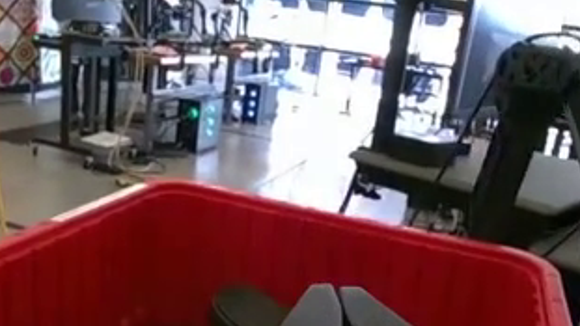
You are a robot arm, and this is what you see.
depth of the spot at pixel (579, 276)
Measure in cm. 101.1 cm
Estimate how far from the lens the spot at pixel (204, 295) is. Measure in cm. 66.1 cm
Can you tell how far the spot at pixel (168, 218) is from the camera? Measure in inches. 25.2 in
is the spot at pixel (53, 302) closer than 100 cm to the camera yes
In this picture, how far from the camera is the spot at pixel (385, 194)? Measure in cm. 143.2 cm
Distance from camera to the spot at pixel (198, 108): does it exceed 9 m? no
